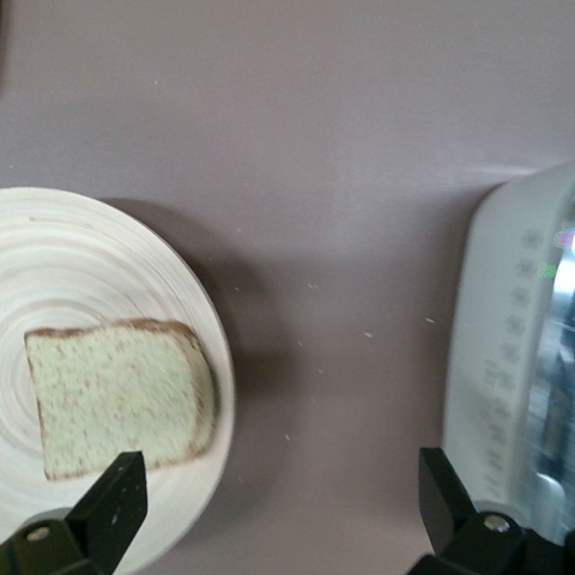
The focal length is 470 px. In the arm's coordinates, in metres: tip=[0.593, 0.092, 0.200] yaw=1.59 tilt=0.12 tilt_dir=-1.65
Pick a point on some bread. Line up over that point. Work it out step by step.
Bread: pixel (122, 386)
Where the gripper would land: (328, 337)
Gap right in the picture ≈ -0.149 m
Gap up in the picture ≈ -0.027 m
Picture right, in the arm's axes = (cos(yaw), sin(yaw)) = (cos(1.59), sin(1.59)) = (-0.019, 1.000)
Picture up, in the arm's axes = (-sin(yaw), cos(yaw)) = (-1.000, -0.019)
Move = gap right × picture right + gap up × picture up = -0.149 × (-0.019, 1.000) + (-0.027) × (-1.000, -0.019) = (0.030, -0.148) m
New position = tip + move = (0.593, 0.092) + (0.030, -0.148) = (0.623, -0.056) m
Distance to move = √(0.030² + (-0.148)²) = 0.151 m
Already lined up (within 0.02 m)? 0.151 ≥ 0.02, so no
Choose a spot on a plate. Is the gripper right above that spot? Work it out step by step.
Plate: pixel (24, 258)
Where the gripper would land: (328, 337)
Gap right in the picture ≈ -0.237 m
Gap up in the picture ≈ 0.068 m
Picture right, in the arm's axes = (cos(yaw), sin(yaw)) = (cos(1.59), sin(1.59)) = (-0.019, 1.000)
Picture up, in the arm's axes = (-sin(yaw), cos(yaw)) = (-1.000, -0.019)
Move = gap right × picture right + gap up × picture up = -0.237 × (-0.019, 1.000) + 0.068 × (-1.000, -0.019) = (-0.063, -0.238) m
New position = tip + move = (0.593, 0.092) + (-0.063, -0.238) = (0.530, -0.146) m
Distance to move = √((-0.063)² + (-0.238)²) = 0.246 m
Lined up (within 0.02 m)? 0.246 ≥ 0.02, so no
